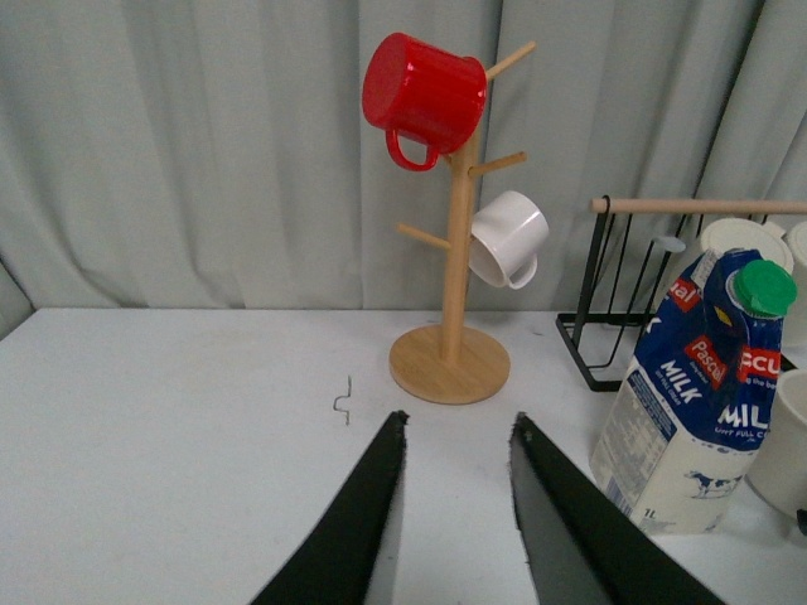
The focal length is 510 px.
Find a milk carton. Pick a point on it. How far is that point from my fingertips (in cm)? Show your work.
Where the fingertips would meet: pixel (447, 416), depth ~ 10.2 cm
Milk carton: pixel (694, 392), depth ~ 30.8 cm
Forward = object depth - fingertip depth = 30.8 - 10.2 = 20.6 cm
Right of the fingertips ~ 17.0 cm
Down from the fingertips ~ 2.9 cm
Straight-line distance = sqrt(forward**2 + right**2 + down**2) = sqrt(20.6**2 + 17.0**2 + 2.9**2) = 26.9 cm
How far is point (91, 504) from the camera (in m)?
0.374
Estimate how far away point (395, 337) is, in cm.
57.4
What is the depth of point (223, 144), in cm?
47.8
